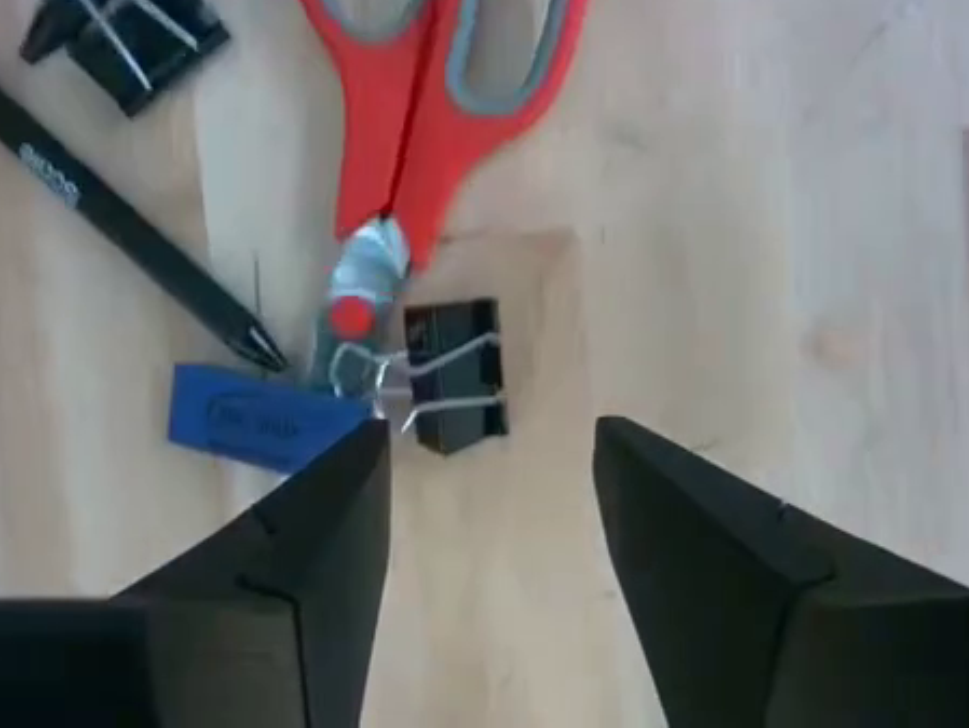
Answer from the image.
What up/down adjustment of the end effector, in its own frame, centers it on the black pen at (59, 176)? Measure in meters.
0.033 meters up
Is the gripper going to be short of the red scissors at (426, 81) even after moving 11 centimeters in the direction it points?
no
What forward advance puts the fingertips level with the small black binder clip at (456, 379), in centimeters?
around 4.9 centimeters
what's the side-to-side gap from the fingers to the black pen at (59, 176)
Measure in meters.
0.102 meters left
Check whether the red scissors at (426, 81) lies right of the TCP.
no
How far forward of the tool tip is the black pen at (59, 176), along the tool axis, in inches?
around 2.9 inches
